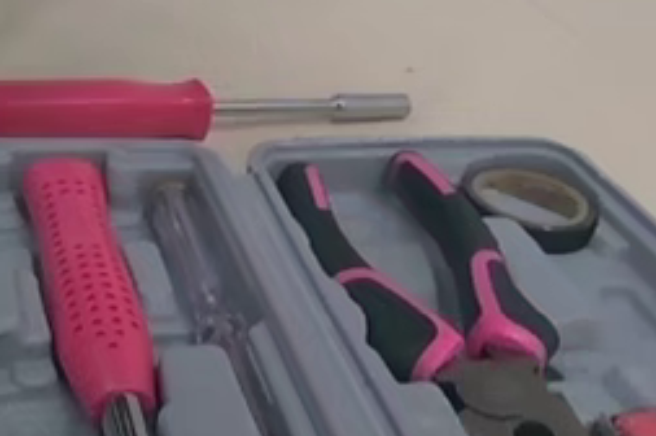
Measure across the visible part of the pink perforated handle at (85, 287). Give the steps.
Actual size ~ 2.1 cm
Edges: (45, 298), (130, 277)
Size in the image = sqrt((130 - 45)**2 + (298 - 277)**2) = 88 px
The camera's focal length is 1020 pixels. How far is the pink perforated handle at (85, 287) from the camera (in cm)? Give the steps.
Depth = focal length * actual size / size in the image = 1020 * 2.1 / 88 = 24.3 cm
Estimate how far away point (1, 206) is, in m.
0.287
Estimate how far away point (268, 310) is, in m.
0.251
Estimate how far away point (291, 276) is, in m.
0.262
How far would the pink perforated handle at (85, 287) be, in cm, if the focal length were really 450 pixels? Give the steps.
Depth = focal length * actual size / size in the image = 450 * 2.1 / 88 = 10.7 cm
